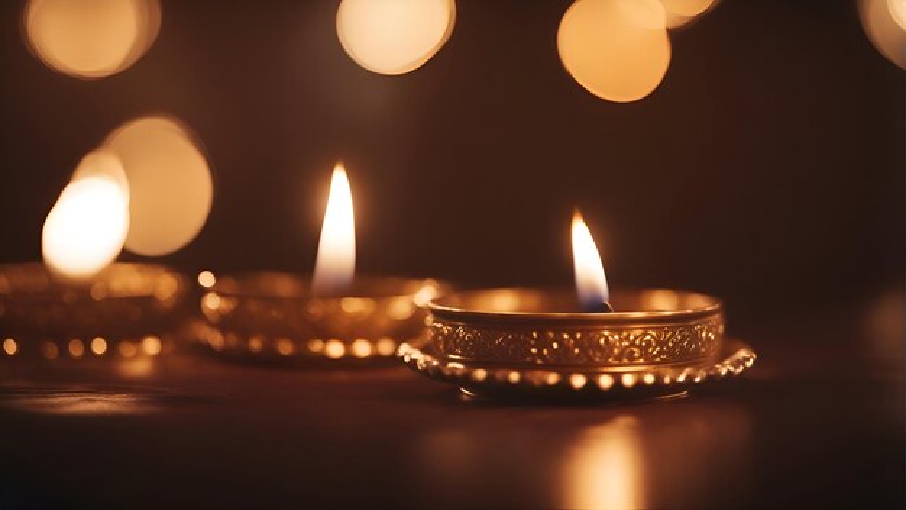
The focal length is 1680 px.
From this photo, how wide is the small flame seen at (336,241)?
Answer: 0.008 m.
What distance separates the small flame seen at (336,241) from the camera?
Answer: 0.409 m.
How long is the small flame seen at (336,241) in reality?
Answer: 0.032 m.
